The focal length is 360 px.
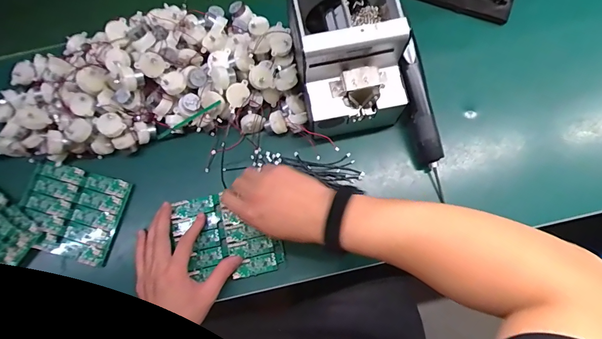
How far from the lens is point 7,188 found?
532 millimetres

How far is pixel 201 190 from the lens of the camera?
1.725ft

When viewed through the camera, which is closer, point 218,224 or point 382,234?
point 382,234

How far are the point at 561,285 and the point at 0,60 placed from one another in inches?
31.31

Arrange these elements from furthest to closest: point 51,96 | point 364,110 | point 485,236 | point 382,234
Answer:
point 51,96
point 364,110
point 382,234
point 485,236

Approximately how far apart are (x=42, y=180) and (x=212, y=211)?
0.825 feet

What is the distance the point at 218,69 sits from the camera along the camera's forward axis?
0.482m

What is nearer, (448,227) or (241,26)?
(448,227)

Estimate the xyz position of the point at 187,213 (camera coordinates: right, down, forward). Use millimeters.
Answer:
(-157, 61, 502)

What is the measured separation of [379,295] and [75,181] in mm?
489

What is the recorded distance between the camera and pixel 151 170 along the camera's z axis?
0.530 metres

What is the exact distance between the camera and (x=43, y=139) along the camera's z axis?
499 millimetres

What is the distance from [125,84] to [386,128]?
1.203ft

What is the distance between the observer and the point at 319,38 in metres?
0.411

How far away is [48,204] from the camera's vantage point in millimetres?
509

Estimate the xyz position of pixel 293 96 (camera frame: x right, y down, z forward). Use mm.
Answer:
(-11, -104, 513)

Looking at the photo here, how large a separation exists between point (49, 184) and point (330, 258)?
41.3 centimetres

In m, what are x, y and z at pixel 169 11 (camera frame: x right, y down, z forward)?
(-0.195, -0.234, 0.537)

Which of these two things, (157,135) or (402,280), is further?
(402,280)

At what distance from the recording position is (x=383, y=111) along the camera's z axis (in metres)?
0.469

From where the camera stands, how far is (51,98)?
50.9cm

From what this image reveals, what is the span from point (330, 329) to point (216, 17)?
1.659 ft

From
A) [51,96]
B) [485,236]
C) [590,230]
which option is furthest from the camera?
[590,230]
